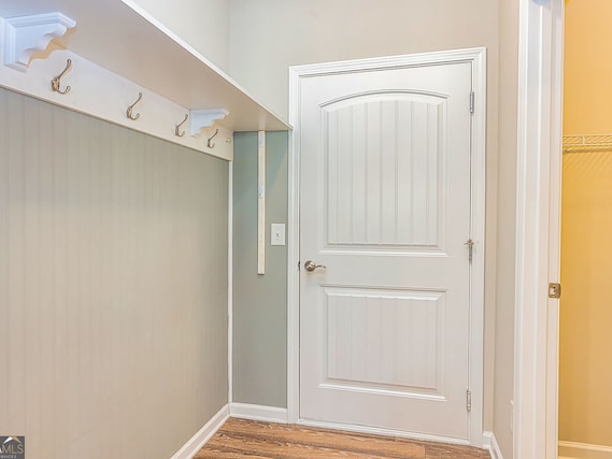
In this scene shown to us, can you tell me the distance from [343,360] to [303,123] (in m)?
1.39

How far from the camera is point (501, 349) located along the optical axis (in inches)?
73.8

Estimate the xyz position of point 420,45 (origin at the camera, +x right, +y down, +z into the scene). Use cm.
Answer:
(62, -99, 213)

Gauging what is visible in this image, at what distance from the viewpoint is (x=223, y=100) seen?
1.68 metres

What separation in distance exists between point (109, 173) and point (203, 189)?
0.68m

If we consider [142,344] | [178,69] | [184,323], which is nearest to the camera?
[178,69]

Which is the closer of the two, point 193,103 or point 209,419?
point 193,103

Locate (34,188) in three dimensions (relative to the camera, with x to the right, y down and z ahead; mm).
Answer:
(-772, -116, 1106)

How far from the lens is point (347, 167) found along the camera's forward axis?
2.23 metres

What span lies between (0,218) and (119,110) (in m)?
0.58

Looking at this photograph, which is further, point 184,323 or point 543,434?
point 184,323

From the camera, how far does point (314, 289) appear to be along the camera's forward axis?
2.30m

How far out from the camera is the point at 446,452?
2.03 metres

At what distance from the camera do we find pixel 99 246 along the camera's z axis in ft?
4.45

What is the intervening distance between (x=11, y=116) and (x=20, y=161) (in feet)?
0.39

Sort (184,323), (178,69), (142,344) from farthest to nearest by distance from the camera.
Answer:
(184,323)
(142,344)
(178,69)

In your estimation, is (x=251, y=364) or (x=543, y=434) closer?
(x=543, y=434)

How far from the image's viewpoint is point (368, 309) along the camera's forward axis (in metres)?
2.22

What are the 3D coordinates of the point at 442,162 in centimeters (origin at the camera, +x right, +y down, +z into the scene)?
(73, -35, 210)

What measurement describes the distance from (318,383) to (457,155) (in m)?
1.49

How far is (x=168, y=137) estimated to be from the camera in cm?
170

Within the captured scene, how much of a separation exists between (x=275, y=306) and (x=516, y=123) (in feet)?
5.08

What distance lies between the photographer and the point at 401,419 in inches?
86.1
